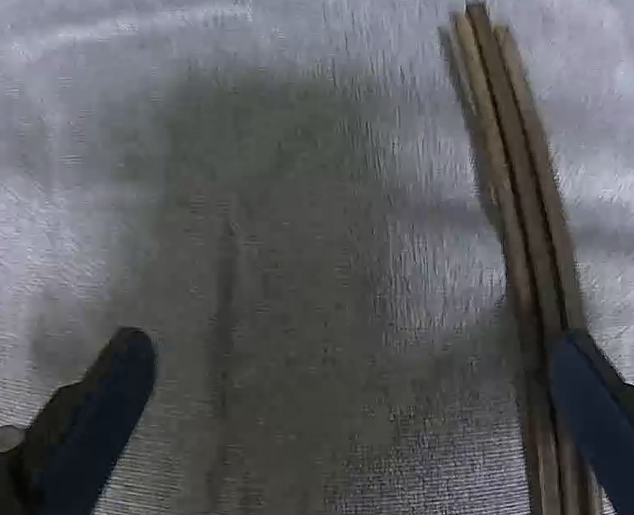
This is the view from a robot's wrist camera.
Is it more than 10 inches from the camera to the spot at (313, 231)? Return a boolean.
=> False
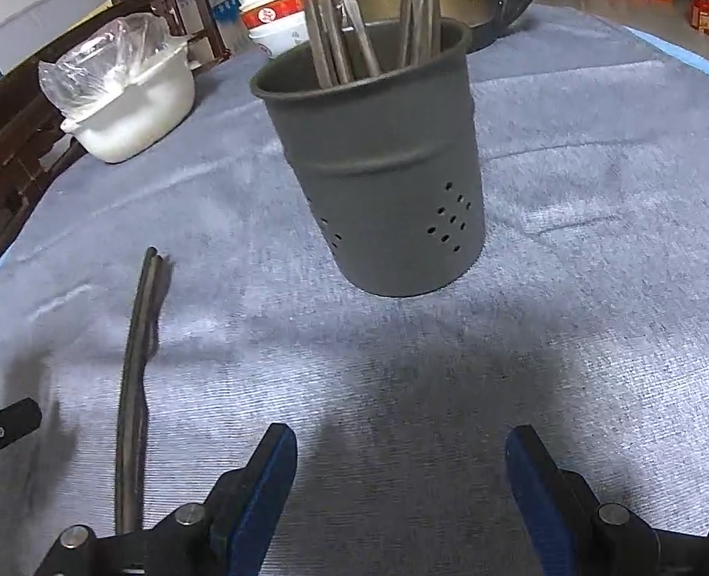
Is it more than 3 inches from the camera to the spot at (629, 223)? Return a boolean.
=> True
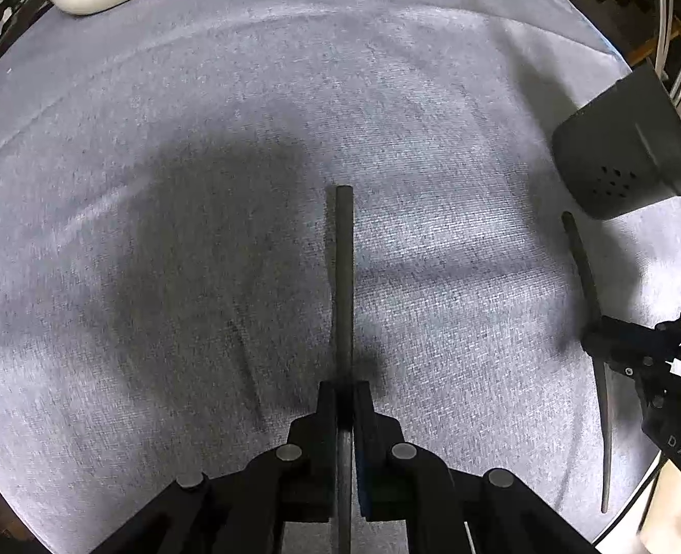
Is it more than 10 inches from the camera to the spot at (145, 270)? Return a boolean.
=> False
